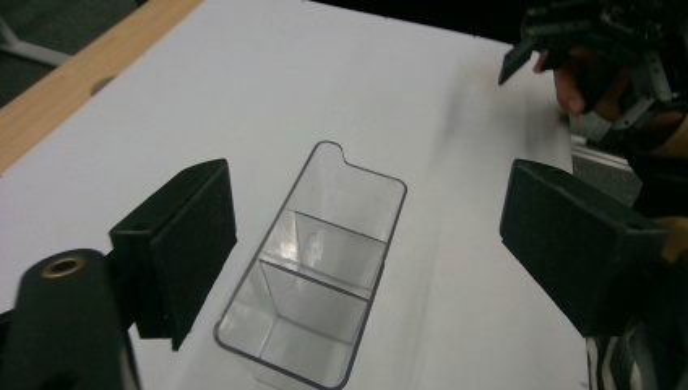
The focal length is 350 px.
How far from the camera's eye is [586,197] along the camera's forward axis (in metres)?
0.08

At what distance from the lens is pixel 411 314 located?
0.873ft

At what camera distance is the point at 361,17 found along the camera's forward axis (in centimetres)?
50.8

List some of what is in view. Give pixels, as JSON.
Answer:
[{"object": "clear plastic holder", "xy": [320, 277]}]

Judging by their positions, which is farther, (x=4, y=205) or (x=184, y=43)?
(x=184, y=43)

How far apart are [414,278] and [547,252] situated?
200mm

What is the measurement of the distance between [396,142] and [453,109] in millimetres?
87

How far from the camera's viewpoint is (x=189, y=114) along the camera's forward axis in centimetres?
37.7

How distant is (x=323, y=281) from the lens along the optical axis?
27.9cm

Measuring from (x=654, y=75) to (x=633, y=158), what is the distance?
123 mm

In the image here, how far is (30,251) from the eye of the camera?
0.917 ft

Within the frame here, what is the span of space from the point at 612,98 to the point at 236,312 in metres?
0.39

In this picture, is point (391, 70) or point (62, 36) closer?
point (391, 70)

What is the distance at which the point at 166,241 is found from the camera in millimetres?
71

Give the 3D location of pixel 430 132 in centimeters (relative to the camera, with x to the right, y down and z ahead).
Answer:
(9.3, -6.8, 37.8)

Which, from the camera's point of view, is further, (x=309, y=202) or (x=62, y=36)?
(x=62, y=36)

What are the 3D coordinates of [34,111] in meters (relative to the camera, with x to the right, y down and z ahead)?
(-0.345, -0.094, 0.390)

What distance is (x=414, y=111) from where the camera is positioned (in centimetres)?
39.8
